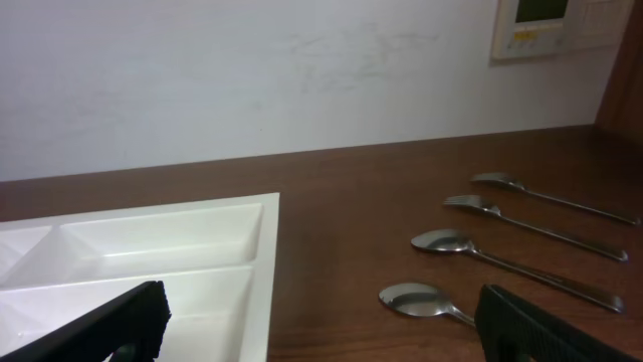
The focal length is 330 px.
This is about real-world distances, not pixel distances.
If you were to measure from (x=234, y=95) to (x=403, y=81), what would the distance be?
0.304 metres

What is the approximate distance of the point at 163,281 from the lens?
0.302 m

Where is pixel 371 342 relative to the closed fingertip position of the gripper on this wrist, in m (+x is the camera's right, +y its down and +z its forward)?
(0.045, 0.103, 0.180)

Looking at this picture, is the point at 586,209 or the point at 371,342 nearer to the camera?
the point at 371,342

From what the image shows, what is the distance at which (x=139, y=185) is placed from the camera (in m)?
0.562

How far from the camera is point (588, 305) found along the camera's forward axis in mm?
288

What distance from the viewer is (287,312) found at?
12.16 inches

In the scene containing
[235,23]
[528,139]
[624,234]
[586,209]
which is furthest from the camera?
[528,139]

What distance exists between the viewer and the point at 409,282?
0.330 meters

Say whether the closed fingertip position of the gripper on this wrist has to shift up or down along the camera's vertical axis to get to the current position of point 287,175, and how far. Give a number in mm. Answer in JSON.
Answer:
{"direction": "up", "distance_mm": 42}

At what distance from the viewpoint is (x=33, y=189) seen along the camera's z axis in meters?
0.586

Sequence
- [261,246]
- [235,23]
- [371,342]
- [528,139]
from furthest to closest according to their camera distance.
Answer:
[528,139], [235,23], [261,246], [371,342]

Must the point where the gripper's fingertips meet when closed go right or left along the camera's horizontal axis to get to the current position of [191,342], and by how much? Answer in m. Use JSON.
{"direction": "left", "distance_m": 0.114}

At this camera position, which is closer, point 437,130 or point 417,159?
point 417,159

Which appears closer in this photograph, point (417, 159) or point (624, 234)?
point (624, 234)

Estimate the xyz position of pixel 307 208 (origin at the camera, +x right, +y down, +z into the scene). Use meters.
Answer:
(-0.015, 0.041, 0.461)

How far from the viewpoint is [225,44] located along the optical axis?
0.542 metres

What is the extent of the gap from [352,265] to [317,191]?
0.165m

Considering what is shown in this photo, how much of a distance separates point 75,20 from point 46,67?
0.100 meters

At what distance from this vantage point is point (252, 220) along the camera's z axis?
1.265 feet

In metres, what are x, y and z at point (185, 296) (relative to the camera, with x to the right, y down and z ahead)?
(-0.127, 0.111, 0.308)

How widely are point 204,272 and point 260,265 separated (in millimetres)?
54

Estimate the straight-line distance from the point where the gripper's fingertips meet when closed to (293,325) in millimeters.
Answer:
224

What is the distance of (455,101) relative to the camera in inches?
23.93

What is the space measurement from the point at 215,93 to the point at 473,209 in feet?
1.500

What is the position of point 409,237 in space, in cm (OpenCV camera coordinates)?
(10.9, 6.9, 38.9)

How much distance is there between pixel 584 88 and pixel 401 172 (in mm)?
410
